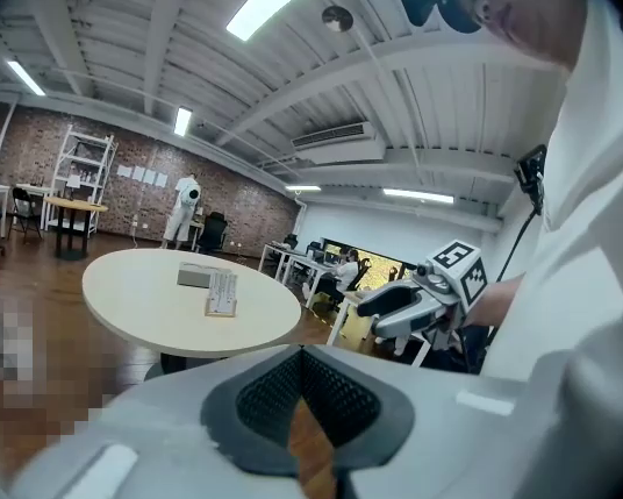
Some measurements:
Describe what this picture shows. A wide-angle view from a gripper shows a large room with a round pale table holding two small items, a brick wall, desks, and several people.
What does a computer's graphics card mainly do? Renders images for the display
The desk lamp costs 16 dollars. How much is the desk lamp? 16 dollars
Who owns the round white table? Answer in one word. Unknown
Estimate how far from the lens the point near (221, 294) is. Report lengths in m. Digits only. 0.50
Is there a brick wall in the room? Yes, there is.
